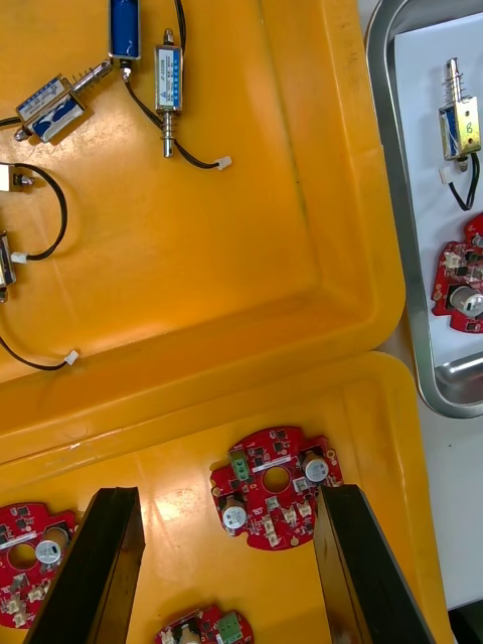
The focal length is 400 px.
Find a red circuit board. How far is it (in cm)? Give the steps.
Location: (287, 517)
Edge pixels: (247, 532), (302, 431)
Size in the image = sqrt((302 - 247)**2 + (532 - 431)**2) = 115 px
Real size ~ 8.2 cm
Distance from the camera = focal length * real size / size in the image = 400 * 8.2 / 115 = 28.5 cm
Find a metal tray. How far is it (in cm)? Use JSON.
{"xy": [460, 387], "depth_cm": 26.9}
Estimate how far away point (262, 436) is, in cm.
27.4
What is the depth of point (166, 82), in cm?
19.8
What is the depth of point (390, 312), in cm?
19.3
